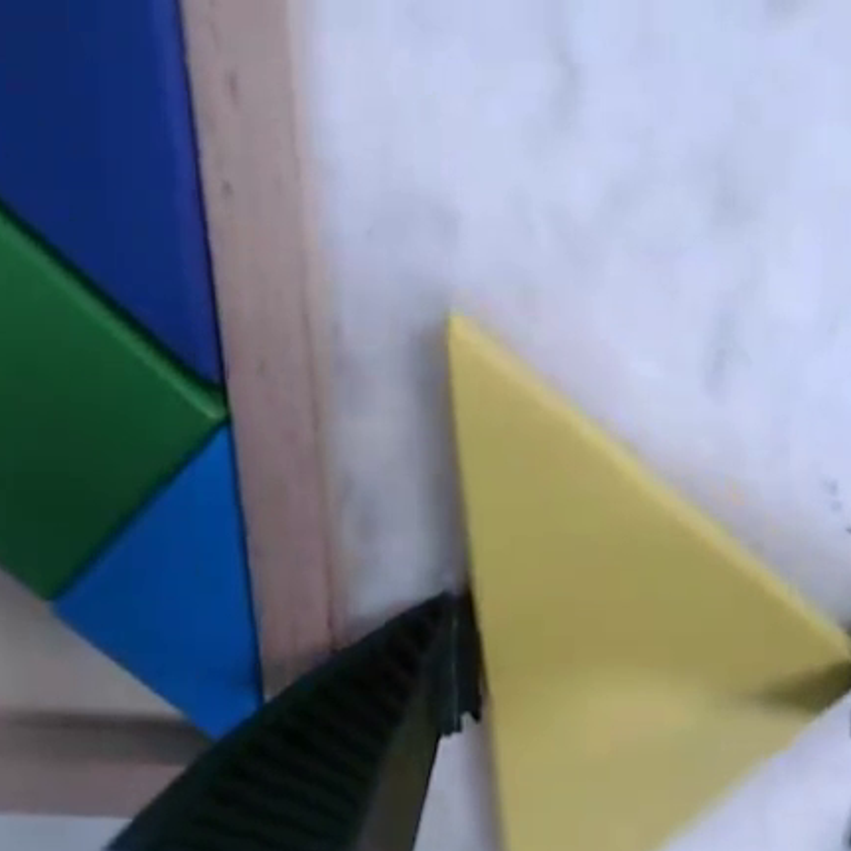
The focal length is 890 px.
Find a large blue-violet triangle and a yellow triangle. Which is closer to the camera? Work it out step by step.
Large blue-violet triangle: pixel (60, 139), depth ≈ 8.7 cm
Yellow triangle: pixel (611, 674), depth ≈ 11.3 cm
Comparison: 8.7 < 11.3
Answer: large blue-violet triangle
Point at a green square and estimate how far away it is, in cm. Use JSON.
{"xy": [18, 378], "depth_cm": 9.7}
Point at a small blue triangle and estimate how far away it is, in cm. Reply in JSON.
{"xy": [158, 595], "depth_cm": 10.7}
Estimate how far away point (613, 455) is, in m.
0.103
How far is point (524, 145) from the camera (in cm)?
9.3
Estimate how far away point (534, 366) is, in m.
0.103
